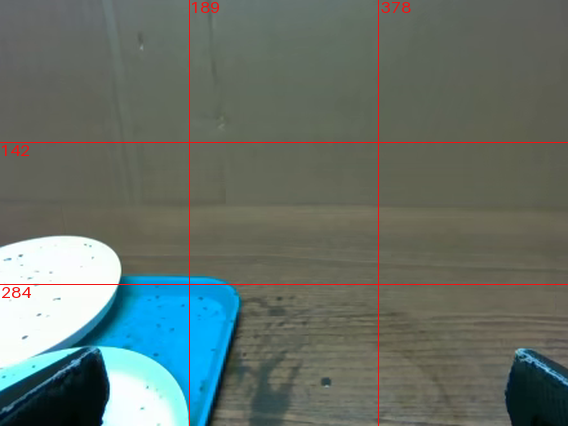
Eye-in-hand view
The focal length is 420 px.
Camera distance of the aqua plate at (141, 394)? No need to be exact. It's about 0.31 m away.
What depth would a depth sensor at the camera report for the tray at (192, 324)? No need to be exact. I'd estimate 0.39 m.
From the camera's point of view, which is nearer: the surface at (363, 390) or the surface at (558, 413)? That would be the surface at (558, 413).
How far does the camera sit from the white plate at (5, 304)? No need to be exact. Around 0.41 m.
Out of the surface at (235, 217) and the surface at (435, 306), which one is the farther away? The surface at (235, 217) lies farther out.
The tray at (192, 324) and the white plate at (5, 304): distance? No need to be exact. I get 0.18 m.
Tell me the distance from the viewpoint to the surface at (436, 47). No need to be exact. Looks like 0.53 m.
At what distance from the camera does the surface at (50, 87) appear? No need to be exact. Roughly 0.62 m from the viewpoint.
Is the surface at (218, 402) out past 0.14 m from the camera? yes
